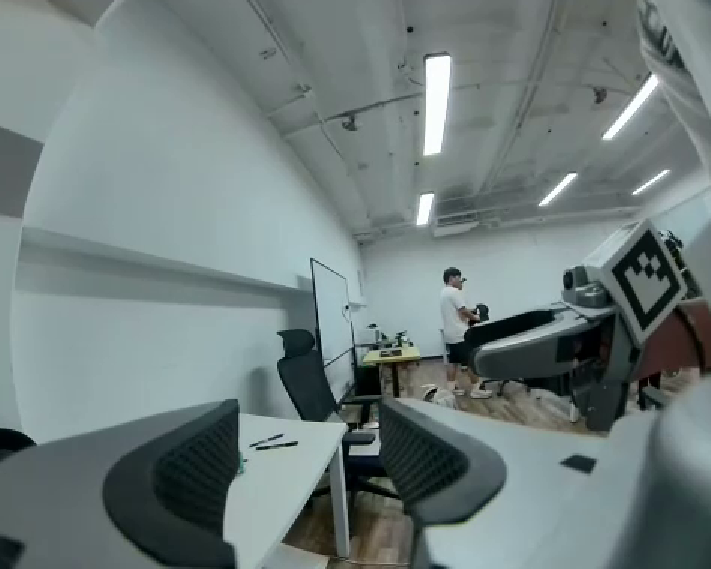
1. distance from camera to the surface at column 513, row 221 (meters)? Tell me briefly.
That's 5.06m.
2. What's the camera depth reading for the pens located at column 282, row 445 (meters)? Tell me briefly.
Close to 0.66m.
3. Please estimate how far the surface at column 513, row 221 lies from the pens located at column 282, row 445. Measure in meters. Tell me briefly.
Best guess: 6.39m.
